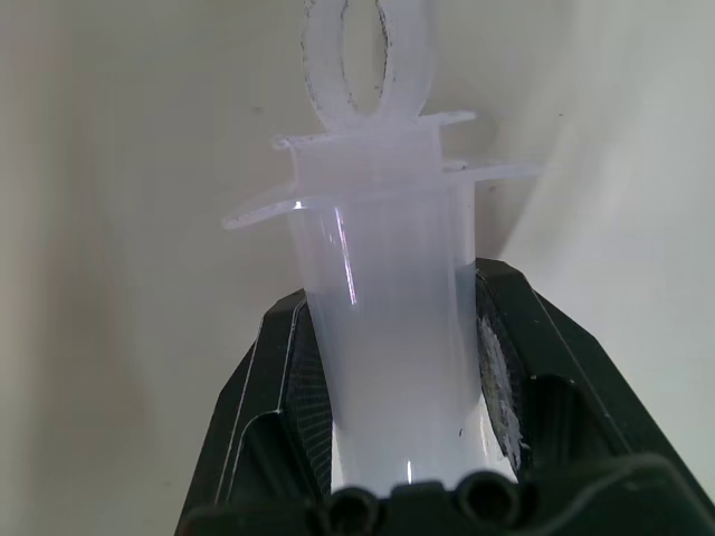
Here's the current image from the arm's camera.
In this image, the depth of the point at [545, 88] is roughly 9 centimeters.
The point at [445, 250] has a depth from the camera of 8 centimeters.
Of the point at [501, 248] and the point at [415, 116], nearest the camera position is the point at [415, 116].
From the point at [461, 421] to the point at [227, 418] it is 5 centimeters.
Comparing how far the point at [615, 398] and the point at [461, 421] are from the camera, the farther is the point at [461, 421].
The distance between the lens and the point at [227, 418] is 6 centimeters.
